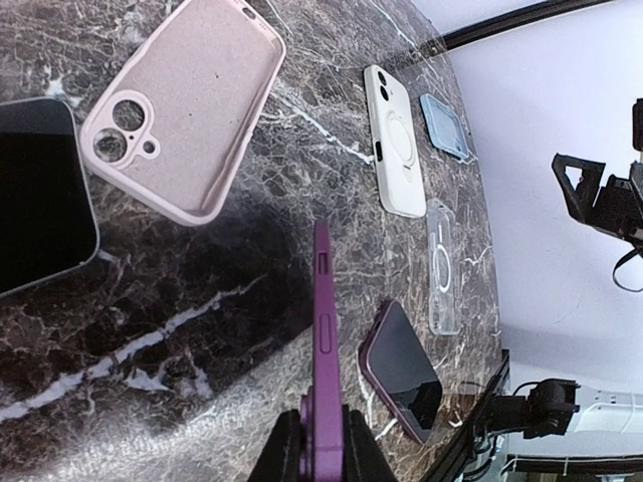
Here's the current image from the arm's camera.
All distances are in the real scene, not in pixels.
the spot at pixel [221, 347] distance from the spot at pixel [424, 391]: 21.8 cm.
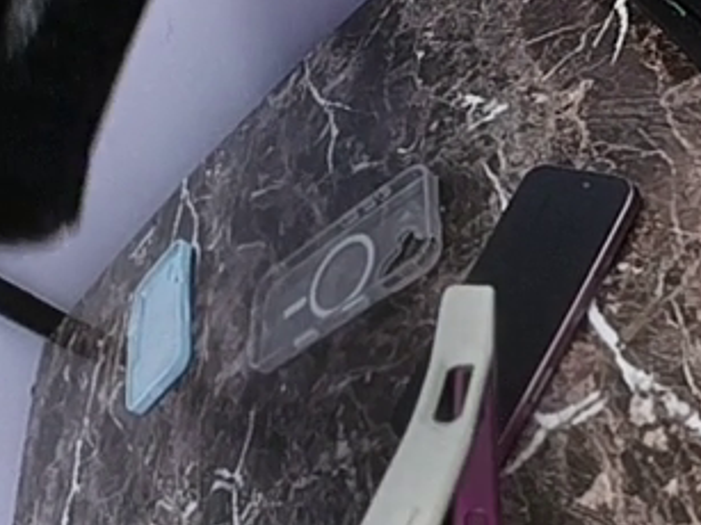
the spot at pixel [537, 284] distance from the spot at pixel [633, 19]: 16.5 cm.
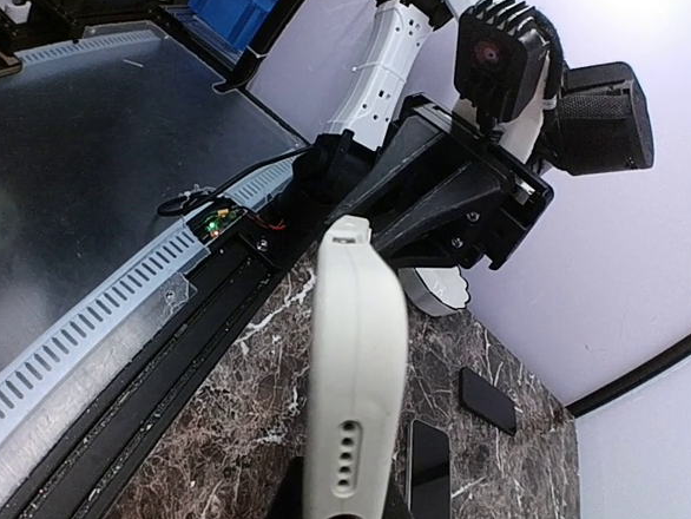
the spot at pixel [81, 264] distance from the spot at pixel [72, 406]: 13.1 cm.
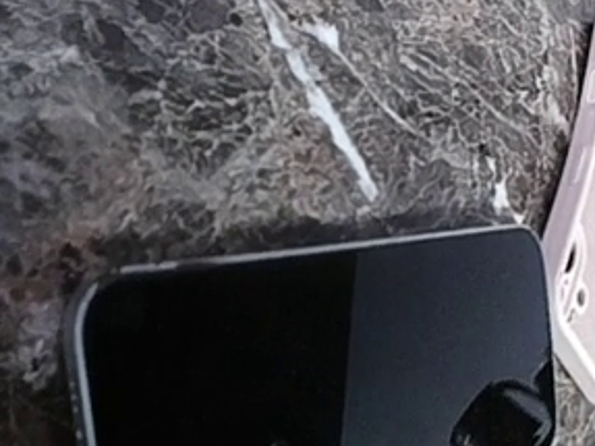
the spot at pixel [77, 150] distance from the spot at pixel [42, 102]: 1.1 cm.
